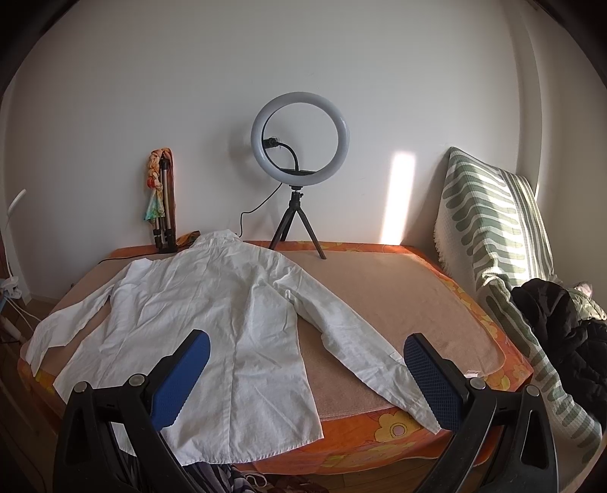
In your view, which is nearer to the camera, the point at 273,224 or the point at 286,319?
the point at 286,319

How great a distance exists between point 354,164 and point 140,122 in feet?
2.433

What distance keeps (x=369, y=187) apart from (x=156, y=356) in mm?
747

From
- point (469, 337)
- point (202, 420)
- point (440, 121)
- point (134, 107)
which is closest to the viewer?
point (202, 420)

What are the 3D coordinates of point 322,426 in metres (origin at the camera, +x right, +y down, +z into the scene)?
(0.022, 0.209, 0.247)

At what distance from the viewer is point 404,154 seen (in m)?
0.686

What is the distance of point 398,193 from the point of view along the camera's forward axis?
75.0 centimetres

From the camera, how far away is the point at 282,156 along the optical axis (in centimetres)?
65.2

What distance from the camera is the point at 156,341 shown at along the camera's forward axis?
0.337m

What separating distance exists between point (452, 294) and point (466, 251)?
0.205m

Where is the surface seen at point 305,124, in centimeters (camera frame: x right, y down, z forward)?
(-0.1, -41.4, 61.1)

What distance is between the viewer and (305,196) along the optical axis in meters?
0.727

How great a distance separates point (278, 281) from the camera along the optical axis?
1.726 feet

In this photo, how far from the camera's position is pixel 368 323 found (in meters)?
0.423

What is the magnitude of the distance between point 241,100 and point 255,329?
2.082ft

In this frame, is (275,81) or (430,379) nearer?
(430,379)

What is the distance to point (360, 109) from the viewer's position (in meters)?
0.605
